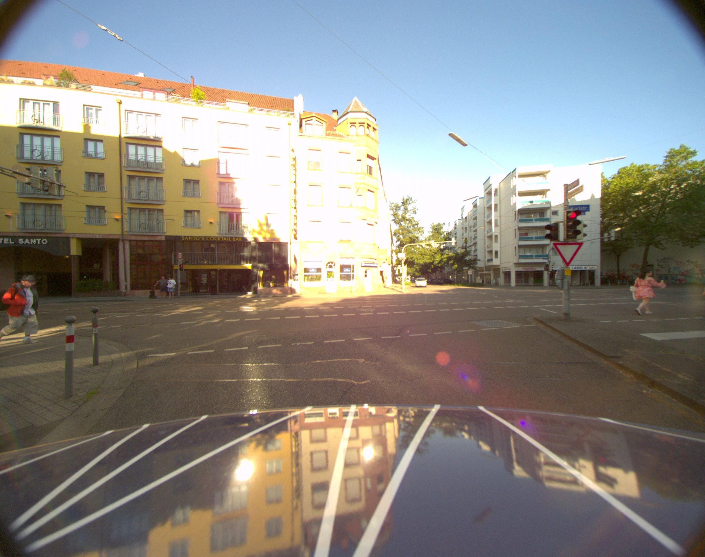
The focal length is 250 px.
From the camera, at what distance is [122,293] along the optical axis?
2094cm

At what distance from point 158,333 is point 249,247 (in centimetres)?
1694

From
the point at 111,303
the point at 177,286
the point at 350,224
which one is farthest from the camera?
the point at 350,224

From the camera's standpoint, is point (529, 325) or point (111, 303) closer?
point (529, 325)

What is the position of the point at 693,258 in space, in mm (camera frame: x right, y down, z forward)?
(52040, -3516, 37933)

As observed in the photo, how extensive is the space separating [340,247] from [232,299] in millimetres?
10922

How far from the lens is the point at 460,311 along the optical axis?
427 inches

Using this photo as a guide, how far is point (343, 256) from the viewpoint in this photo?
82.3 feet

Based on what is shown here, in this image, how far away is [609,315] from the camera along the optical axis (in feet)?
32.0

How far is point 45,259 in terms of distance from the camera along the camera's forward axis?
24156 mm

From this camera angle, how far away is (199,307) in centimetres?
1394

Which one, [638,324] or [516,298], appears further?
[516,298]

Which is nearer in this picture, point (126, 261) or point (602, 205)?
point (126, 261)

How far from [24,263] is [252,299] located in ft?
70.8

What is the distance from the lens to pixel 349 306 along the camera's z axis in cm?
1332

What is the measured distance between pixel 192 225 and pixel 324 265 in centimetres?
1225

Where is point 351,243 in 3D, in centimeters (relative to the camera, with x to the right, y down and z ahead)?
(-25, -382, 2516)

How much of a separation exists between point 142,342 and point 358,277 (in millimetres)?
20305

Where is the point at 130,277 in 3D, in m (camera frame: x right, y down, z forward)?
(-19.13, -0.37, 21.22)

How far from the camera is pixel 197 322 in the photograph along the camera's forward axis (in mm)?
9047

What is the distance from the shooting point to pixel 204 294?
22.3 meters

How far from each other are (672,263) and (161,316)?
66649 mm

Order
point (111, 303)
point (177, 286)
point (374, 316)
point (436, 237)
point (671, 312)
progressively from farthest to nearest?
point (436, 237) → point (177, 286) → point (111, 303) → point (671, 312) → point (374, 316)
